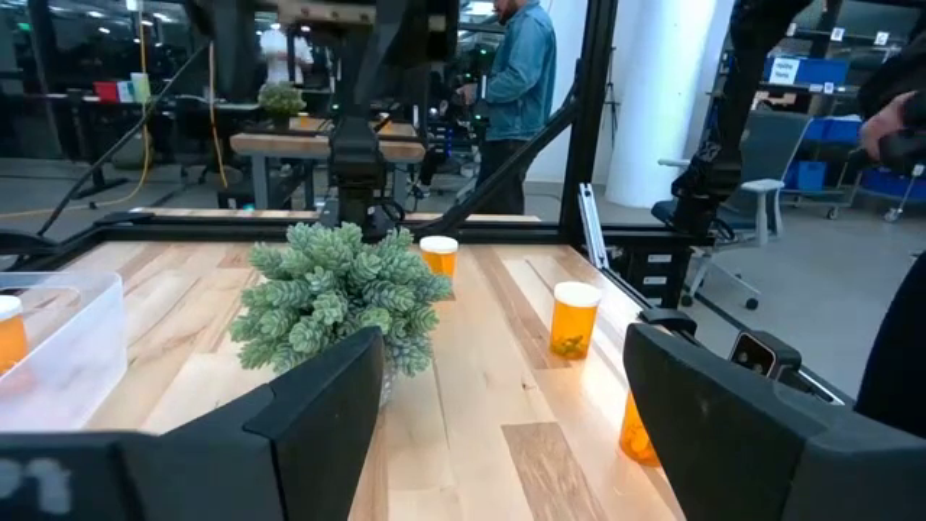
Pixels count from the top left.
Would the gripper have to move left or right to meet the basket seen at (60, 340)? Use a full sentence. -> Relative to my fingers, the basket seen at (60, 340) is on my left.
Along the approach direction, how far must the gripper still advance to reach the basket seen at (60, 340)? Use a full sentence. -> Projected onto the approach axis, the distance from the fingertips to the basket seen at (60, 340) comes to 159 mm.
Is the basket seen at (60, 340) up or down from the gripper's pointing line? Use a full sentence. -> In the gripper's own frame, pointing straight at the basket seen at (60, 340) requires the gripper to move down.
